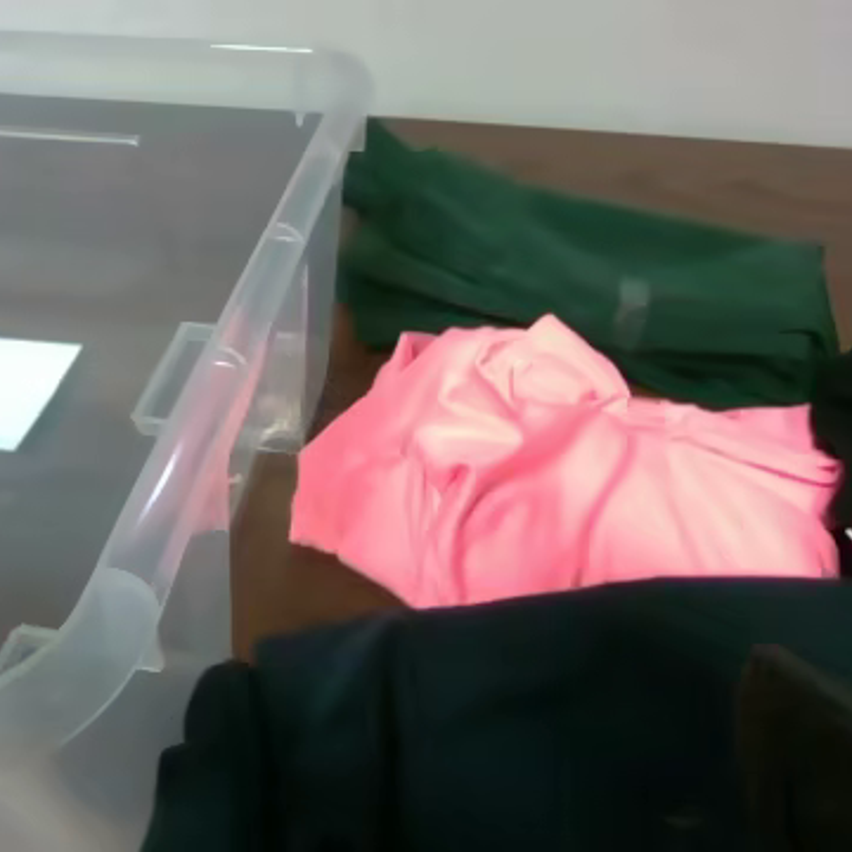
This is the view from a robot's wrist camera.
Along the hand's up/down axis, how far is the dark garment located at (599, 708) from the gripper's pointing line?
About 7.3 centimetres down.
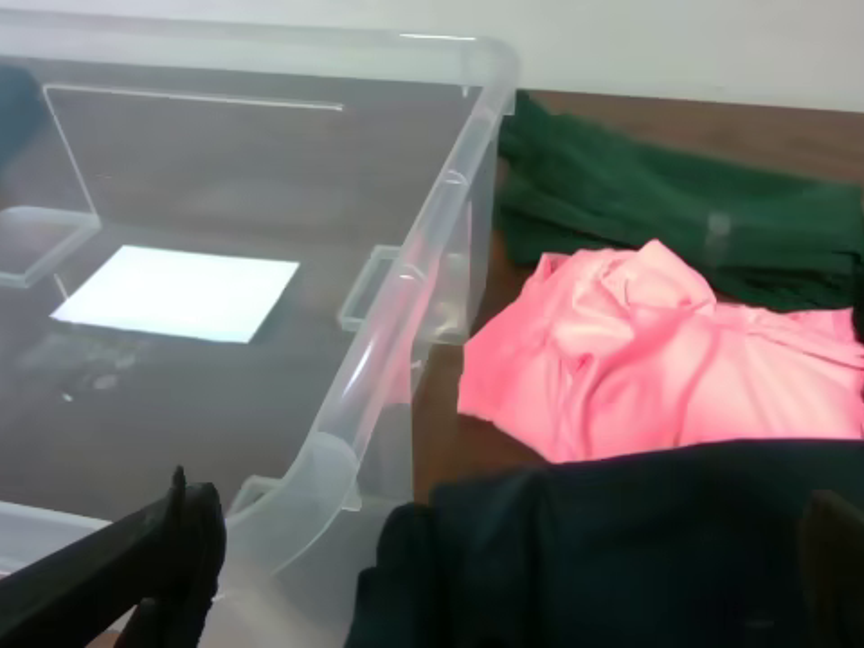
Along the hand's up/down axis, how far is the dark navy garment located at (695, 542) from the gripper's pointing line?
About 7.1 centimetres down.
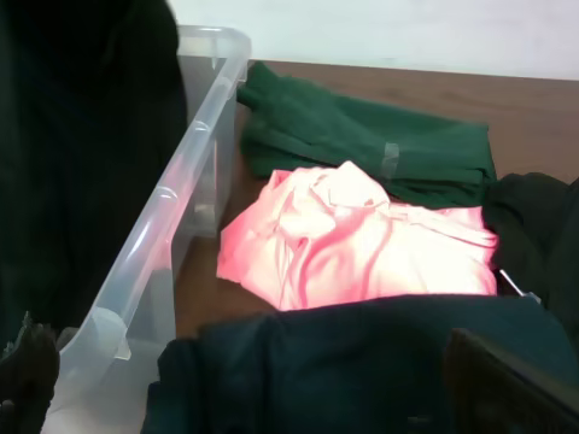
Along the hand's up/down axis, how far is the dark navy garment located at (374, 363) from the gripper's pointing line?
About 6.9 centimetres down.
